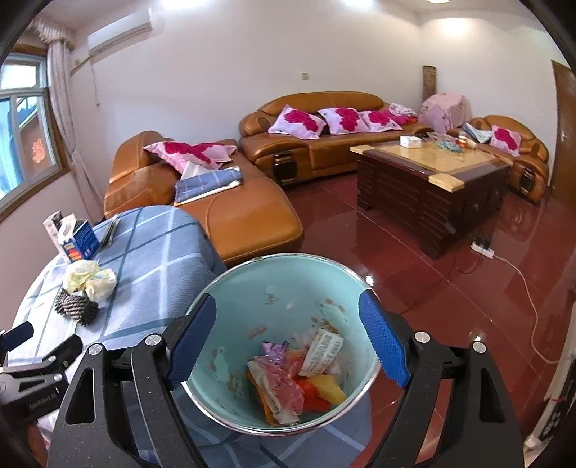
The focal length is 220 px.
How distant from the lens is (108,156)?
6.170ft

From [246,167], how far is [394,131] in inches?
70.96

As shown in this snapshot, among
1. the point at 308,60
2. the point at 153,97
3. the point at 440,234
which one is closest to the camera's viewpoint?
the point at 440,234

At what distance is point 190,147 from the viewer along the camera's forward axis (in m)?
1.451

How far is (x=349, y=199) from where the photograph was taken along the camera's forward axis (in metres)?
1.684

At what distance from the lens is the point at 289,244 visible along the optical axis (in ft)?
2.923

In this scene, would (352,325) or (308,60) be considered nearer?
(352,325)

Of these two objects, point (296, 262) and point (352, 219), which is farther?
point (352, 219)

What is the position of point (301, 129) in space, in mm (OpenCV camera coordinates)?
(160, -1024, 1950)

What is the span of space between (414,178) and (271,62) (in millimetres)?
2292

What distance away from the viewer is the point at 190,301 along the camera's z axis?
0.245 m

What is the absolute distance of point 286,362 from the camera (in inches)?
12.44

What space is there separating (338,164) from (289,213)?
50.53 inches

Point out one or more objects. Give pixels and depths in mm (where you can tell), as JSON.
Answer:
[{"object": "light-blue trash bin", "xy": [288, 313], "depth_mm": 343}, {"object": "white cable", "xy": [527, 291]}, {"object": "wooden coffee table", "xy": [428, 180], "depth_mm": 862}]

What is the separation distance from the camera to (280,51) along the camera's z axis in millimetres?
2046

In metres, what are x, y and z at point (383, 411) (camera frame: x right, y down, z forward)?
(0.321, 0.571, 0.504)

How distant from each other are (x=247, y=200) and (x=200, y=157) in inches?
29.56

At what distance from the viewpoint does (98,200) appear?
1.897m
